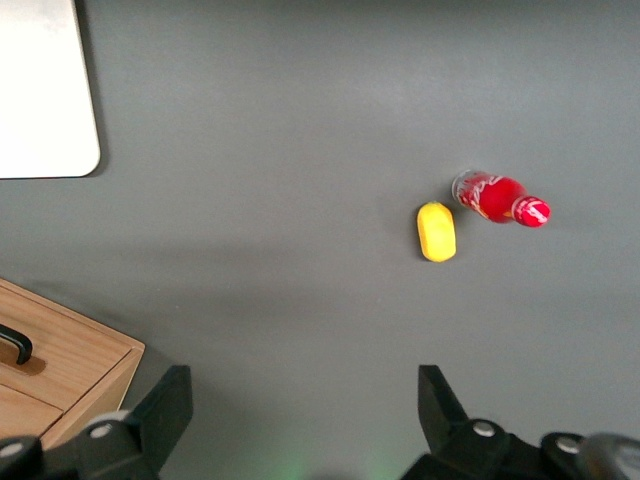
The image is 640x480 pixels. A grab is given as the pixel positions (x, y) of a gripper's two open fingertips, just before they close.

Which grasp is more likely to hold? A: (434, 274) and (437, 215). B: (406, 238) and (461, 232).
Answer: B

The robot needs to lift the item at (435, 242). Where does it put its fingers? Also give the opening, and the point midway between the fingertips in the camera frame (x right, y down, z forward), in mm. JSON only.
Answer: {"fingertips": [[402, 220], [465, 232]], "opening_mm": 88, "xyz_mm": [149, -19, 526]}

